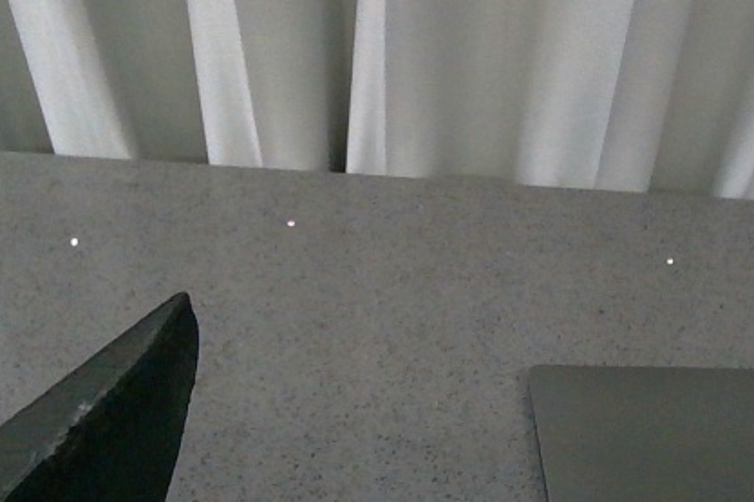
In the direction the gripper is pointing, how far off is the laptop at [691, 479]? (Unit: millimeters) Just the number.
184

left or right of the gripper, the laptop at [691, 479]?
right

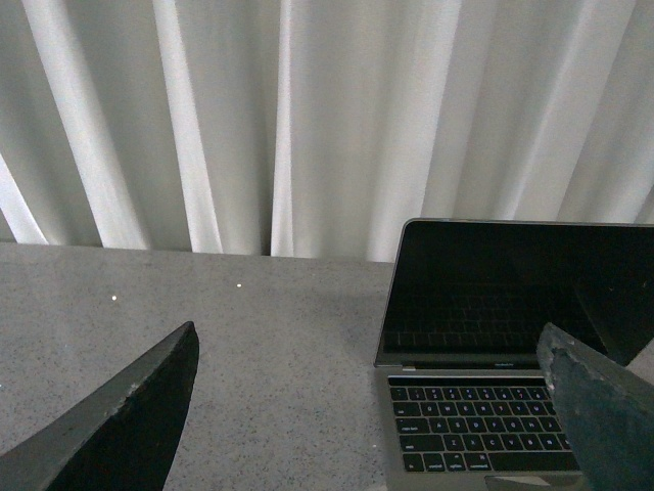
In the direction the gripper is pointing, how far off is the laptop at [471, 423]? (Unit: millimeters) Just the number.
189

left or right of the gripper, the laptop at [471, 423]?
right

